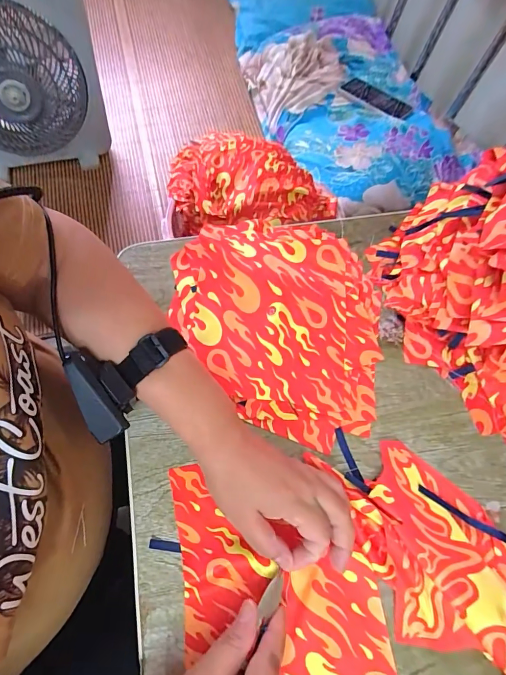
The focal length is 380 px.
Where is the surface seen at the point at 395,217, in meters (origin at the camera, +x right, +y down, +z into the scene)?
(0.154, -0.131, 0.481)

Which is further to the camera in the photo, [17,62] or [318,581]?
[17,62]

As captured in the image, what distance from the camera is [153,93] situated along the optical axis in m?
1.017

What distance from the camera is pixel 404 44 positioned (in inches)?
48.40

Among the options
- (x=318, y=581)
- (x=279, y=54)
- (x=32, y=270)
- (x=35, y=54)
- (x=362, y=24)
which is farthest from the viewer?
(x=362, y=24)

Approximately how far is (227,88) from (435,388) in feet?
3.157

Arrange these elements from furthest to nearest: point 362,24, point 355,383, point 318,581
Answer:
1. point 362,24
2. point 355,383
3. point 318,581

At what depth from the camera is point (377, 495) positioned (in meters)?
0.322

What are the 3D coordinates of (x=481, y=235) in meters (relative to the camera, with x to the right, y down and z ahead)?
(0.176, -0.077, 0.345)

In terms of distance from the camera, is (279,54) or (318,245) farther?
(279,54)

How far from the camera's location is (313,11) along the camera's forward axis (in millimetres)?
1145

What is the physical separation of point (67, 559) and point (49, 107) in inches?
33.39

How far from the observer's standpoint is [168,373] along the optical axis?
0.938 feet

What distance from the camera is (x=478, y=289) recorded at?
35.9 cm

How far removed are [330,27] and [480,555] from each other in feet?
4.176

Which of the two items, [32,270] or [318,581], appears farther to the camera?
[318,581]

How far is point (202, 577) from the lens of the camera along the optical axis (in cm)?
27.7

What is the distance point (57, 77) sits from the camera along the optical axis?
725 millimetres

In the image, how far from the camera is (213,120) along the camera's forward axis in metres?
1.028

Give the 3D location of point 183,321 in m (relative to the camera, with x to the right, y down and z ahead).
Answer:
(-0.075, -0.012, 0.381)

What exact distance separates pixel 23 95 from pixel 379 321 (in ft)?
2.540

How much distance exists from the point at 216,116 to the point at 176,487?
3.257 feet

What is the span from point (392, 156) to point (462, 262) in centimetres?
61.2
